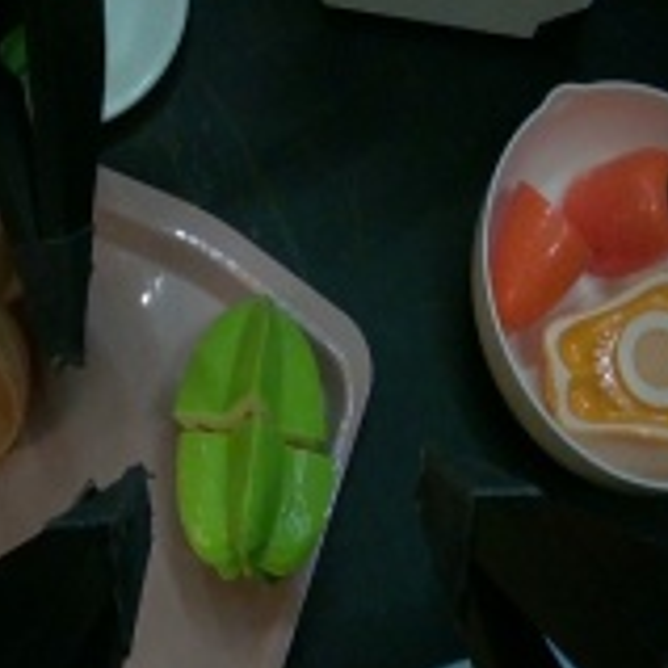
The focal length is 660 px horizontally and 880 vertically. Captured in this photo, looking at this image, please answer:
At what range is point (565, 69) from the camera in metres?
0.32

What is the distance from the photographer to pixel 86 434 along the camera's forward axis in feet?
0.78

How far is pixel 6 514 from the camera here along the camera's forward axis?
0.23 metres

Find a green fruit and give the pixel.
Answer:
(254, 434)

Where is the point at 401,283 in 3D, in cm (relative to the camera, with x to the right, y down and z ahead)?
(2.6, -1.5, 27.4)

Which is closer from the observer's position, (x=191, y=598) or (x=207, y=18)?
(x=191, y=598)

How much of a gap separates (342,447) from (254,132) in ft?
0.37

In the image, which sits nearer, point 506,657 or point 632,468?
point 506,657

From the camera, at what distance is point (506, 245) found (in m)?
0.27

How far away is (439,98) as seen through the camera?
303 mm

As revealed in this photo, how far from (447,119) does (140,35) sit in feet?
0.44

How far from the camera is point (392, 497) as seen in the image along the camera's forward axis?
0.25 meters

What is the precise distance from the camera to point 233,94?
0.29m

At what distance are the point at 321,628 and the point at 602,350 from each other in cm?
13.6

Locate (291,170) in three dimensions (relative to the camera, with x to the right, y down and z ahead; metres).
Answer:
(-0.018, -0.051, 0.282)

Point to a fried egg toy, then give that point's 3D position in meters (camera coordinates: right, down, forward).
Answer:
(636, 367), at (0.115, 0.010, 0.269)

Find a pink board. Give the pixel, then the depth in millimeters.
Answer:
(178, 661), 221 millimeters

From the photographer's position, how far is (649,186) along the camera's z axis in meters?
0.28

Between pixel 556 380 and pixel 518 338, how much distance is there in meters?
0.02

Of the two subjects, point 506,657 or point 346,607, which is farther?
point 346,607
